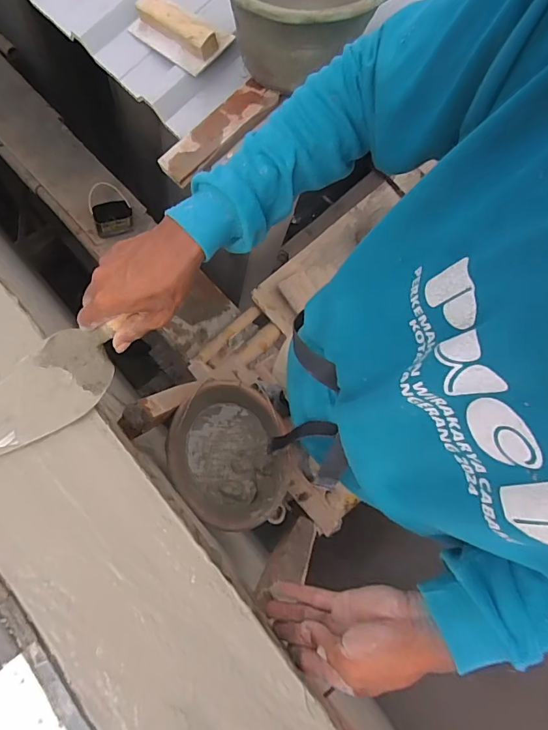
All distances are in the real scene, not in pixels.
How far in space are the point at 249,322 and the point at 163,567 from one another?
1.632 meters

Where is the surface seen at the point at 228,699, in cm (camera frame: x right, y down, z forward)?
(-4.3, 26.3, 41.2)

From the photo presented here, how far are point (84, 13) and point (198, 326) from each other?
1.332 m

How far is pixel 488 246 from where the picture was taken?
9.39 inches

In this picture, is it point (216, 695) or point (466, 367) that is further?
point (216, 695)

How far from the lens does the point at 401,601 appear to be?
1.452 ft

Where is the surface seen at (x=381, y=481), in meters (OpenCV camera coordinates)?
(0.099, 0.104, 0.471)

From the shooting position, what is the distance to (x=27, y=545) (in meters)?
0.409

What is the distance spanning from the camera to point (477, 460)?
30.9 cm

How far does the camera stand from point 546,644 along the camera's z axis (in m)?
0.410

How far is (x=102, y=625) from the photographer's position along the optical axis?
40.9 cm

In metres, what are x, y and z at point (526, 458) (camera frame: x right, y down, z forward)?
(0.130, 0.043, 0.264)

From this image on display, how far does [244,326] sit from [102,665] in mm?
1663

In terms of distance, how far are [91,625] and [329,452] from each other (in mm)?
283

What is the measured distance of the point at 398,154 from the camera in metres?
0.351

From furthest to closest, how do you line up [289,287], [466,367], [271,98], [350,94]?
[289,287]
[271,98]
[350,94]
[466,367]

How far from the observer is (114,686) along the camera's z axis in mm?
403

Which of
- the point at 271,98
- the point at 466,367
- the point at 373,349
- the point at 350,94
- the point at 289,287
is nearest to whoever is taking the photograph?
the point at 466,367

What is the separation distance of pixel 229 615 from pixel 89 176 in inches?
83.85

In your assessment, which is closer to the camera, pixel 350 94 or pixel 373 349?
pixel 350 94

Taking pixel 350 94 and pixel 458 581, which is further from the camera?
pixel 458 581

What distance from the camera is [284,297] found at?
1.963 meters

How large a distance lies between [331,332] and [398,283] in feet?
0.488
